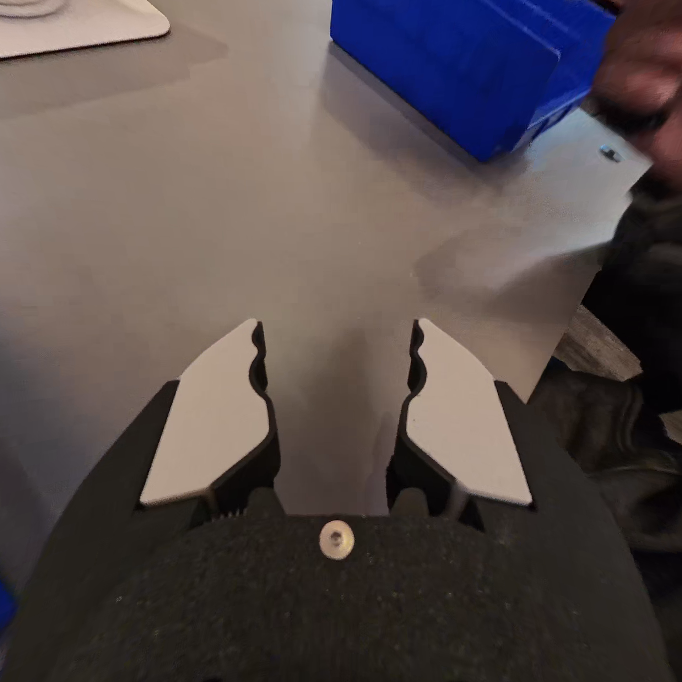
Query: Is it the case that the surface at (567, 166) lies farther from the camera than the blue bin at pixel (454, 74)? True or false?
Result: true
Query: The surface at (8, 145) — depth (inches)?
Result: about 8.0 in
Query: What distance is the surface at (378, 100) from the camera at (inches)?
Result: about 13.3 in
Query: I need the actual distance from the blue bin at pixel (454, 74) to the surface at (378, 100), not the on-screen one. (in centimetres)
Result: about 8.5 cm
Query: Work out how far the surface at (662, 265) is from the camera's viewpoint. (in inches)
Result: about 10.1 in
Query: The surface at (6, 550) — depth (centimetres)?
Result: about 12.3 cm
